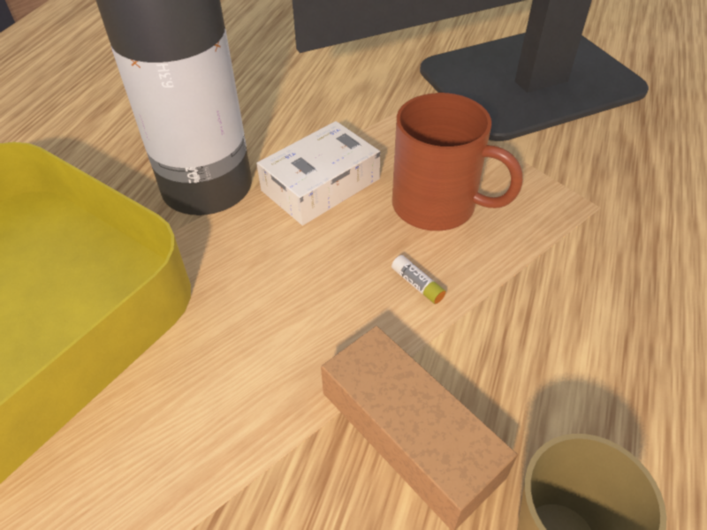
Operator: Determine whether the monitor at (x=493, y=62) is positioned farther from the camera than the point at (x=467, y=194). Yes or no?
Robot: Yes.
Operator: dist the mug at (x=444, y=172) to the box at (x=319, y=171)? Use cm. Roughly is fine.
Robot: Around 12 centimeters.
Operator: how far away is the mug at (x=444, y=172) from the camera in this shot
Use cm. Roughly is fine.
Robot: Around 49 centimeters.
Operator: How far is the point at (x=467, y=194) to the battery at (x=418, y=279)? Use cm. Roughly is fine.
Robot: Around 9 centimeters.
